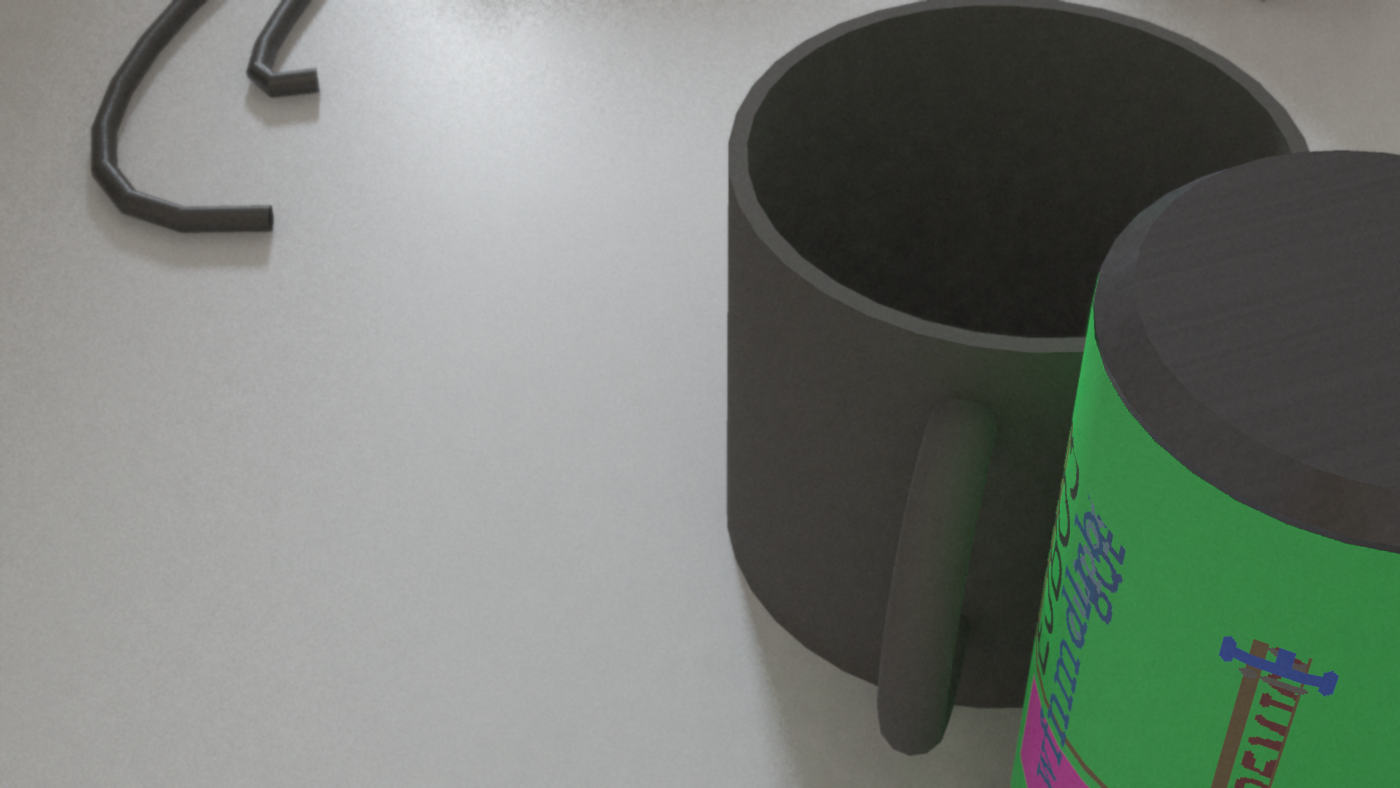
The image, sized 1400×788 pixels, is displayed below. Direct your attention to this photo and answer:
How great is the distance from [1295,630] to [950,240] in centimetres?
17.3

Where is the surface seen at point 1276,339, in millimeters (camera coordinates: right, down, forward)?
(63, -6, 221)

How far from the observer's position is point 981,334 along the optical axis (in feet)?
0.93

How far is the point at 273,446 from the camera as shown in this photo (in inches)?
15.03

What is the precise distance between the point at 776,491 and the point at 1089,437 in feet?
0.33

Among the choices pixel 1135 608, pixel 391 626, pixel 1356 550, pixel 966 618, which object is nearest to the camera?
pixel 1356 550

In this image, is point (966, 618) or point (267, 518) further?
point (267, 518)

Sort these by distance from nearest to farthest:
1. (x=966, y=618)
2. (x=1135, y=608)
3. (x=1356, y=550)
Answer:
1. (x=1356, y=550)
2. (x=1135, y=608)
3. (x=966, y=618)

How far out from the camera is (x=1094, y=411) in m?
0.23

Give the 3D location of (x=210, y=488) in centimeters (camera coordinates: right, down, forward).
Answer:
(-9.1, 1.8, 37.4)

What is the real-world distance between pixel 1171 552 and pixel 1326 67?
28.2cm

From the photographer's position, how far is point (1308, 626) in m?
0.21

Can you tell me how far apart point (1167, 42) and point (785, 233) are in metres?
0.07

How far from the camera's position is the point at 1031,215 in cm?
37.3

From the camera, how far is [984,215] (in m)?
0.38

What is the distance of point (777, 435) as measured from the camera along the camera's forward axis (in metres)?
0.32

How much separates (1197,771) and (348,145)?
271 millimetres

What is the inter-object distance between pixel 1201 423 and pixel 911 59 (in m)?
0.15

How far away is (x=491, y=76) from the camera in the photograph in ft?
1.54

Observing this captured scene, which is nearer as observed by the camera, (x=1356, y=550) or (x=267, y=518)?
(x=1356, y=550)

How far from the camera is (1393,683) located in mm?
218

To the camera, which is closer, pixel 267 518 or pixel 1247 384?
pixel 1247 384

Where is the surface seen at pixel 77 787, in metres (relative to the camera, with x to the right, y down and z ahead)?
(-0.101, 0.064, 0.326)
